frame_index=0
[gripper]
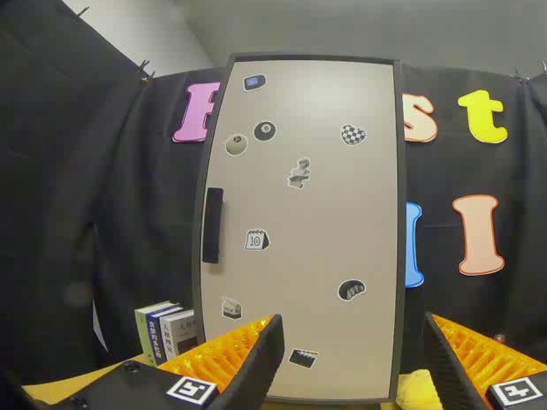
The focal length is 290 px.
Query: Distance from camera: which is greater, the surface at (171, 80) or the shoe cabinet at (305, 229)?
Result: the surface at (171, 80)
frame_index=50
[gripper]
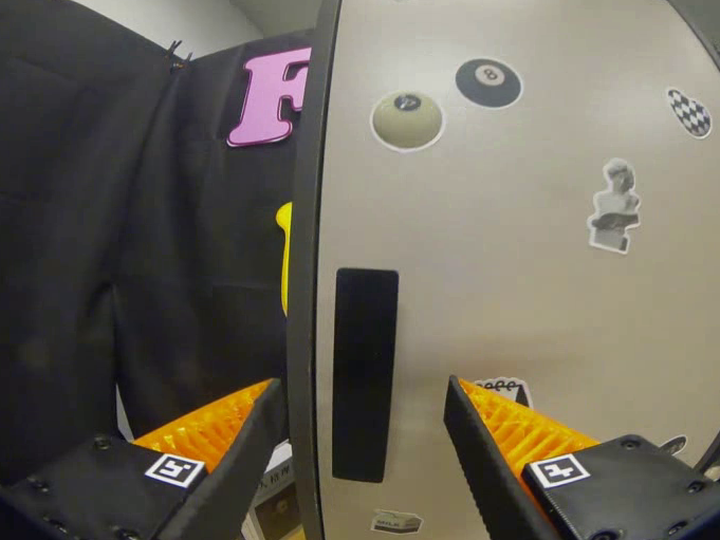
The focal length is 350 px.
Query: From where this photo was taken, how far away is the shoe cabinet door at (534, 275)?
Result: about 17.9 cm
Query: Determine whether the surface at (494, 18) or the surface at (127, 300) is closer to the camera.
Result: the surface at (494, 18)
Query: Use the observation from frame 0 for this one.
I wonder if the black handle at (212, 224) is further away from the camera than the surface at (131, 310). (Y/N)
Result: N
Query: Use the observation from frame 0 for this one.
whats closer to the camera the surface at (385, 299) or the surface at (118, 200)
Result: the surface at (385, 299)
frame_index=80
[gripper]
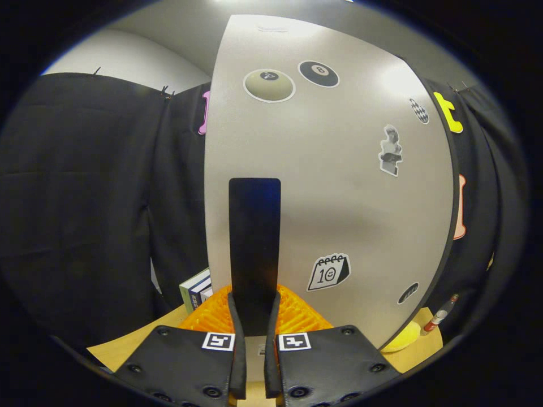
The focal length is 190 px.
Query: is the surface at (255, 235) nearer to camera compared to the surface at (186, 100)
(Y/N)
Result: Y
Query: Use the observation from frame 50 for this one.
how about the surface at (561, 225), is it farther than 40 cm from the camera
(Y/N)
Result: N
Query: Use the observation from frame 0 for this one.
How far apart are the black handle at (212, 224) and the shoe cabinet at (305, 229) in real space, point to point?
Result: about 17.1 cm
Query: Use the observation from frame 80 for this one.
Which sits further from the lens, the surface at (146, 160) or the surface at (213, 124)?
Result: the surface at (146, 160)
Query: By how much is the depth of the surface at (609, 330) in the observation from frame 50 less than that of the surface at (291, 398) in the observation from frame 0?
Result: 30.0 cm
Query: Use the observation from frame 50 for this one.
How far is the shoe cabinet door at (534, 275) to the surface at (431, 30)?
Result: about 21.3 cm
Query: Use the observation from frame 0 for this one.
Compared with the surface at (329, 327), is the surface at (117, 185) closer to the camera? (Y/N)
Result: N
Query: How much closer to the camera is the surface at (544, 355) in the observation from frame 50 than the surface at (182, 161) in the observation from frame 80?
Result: 54.1 cm
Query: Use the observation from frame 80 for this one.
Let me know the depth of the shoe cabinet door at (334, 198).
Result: about 16.1 cm
